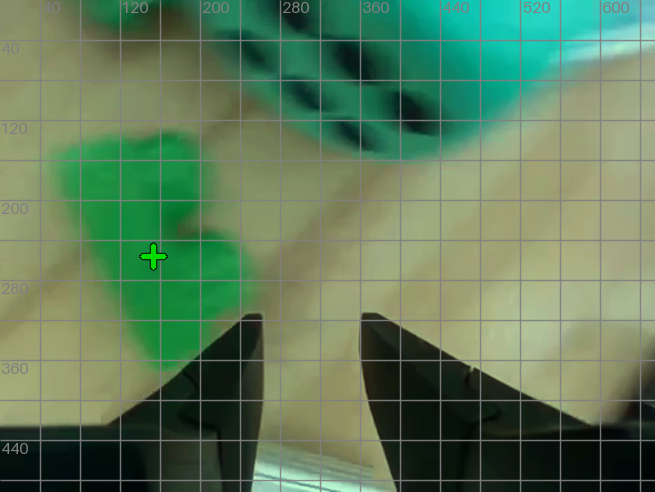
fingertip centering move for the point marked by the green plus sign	left: 4 cm, then up: 1 cm
